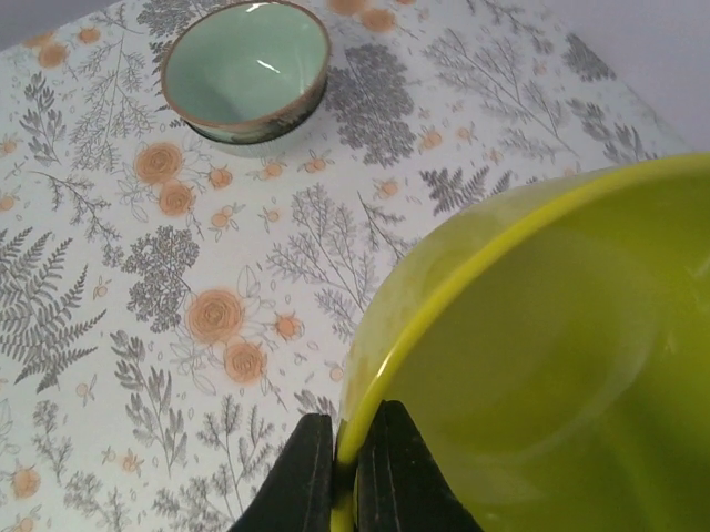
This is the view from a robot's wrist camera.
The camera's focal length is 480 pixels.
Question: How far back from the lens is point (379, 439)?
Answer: 0.07 m

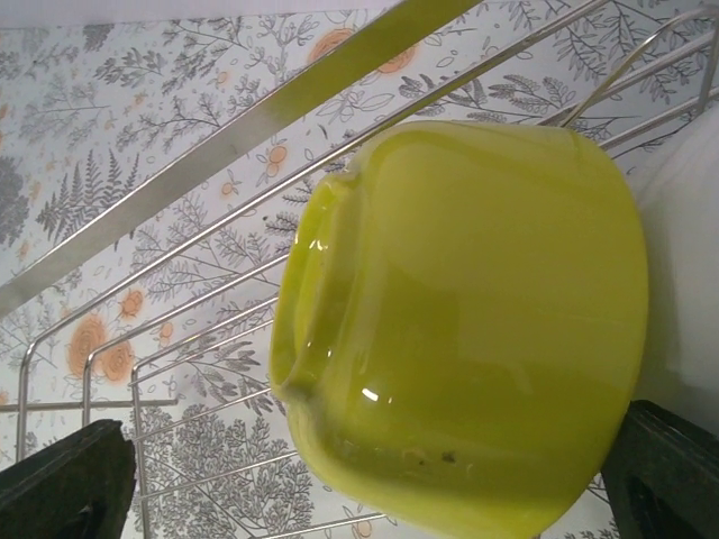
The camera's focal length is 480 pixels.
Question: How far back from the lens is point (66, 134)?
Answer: 0.44 m

